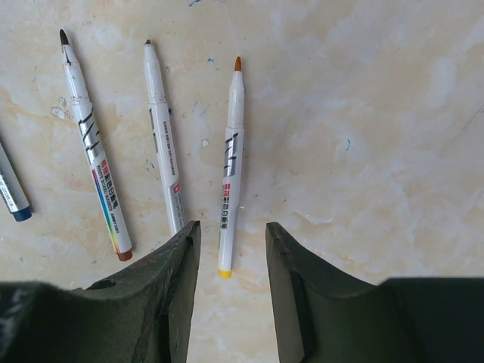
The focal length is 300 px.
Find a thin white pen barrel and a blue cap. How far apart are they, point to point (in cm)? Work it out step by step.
Thin white pen barrel: pixel (85, 117), depth ≈ 15.8 cm
Blue cap: pixel (23, 215), depth ≈ 18.1 cm
Difference across the image ≈ 7.5 cm
Depth difference = 18.1 - 15.8 = 2.3 cm
Straight-line distance = √(difference across the image² + depth difference²) = √(7.5² + 2.3²) = 7.8 cm
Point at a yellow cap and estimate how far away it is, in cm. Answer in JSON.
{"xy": [224, 274], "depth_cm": 19.5}
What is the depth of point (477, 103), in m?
0.163
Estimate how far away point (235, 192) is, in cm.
17.4
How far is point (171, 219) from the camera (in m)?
0.180
